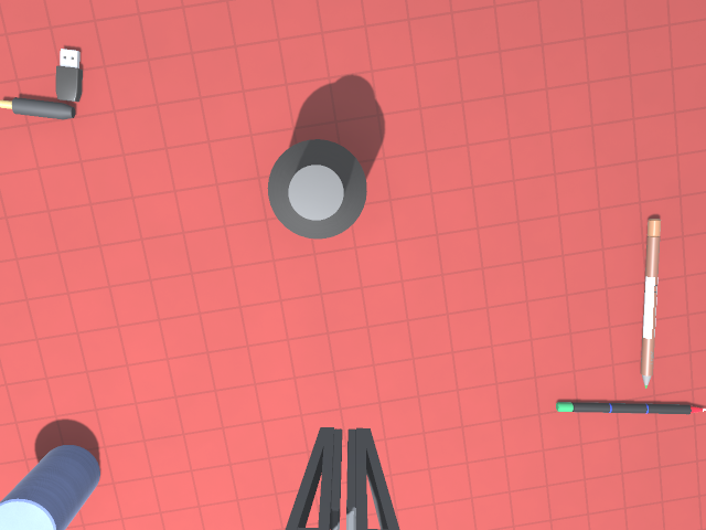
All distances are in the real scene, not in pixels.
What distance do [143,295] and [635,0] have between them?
42.6 cm

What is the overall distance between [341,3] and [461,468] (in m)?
0.37

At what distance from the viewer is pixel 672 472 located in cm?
50.7

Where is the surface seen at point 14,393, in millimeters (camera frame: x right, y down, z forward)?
(-264, 100, 475)

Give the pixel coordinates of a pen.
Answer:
[650, 299]

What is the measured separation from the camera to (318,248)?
46.6 cm

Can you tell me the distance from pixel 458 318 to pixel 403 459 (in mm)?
125

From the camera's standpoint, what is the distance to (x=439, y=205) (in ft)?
1.52

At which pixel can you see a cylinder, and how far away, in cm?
(51, 491), 42.2 cm

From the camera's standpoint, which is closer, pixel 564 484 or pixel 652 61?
pixel 652 61

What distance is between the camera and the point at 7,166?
17.61 inches

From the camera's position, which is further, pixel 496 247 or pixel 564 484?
pixel 564 484

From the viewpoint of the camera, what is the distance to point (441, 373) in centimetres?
48.6

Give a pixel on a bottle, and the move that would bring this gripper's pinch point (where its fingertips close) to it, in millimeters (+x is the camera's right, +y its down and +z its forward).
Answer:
(317, 189), offset (-18, -73, 218)

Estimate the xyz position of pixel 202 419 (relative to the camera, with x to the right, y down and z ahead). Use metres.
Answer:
(-0.120, 0.122, 0.484)

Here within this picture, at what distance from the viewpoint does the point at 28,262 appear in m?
0.46

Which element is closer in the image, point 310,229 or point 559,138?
point 310,229

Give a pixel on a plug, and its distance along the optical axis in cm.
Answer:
(68,76), 43.0 cm

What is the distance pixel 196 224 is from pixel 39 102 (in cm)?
13.7

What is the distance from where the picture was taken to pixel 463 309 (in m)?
0.48

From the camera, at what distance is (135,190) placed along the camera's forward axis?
453mm
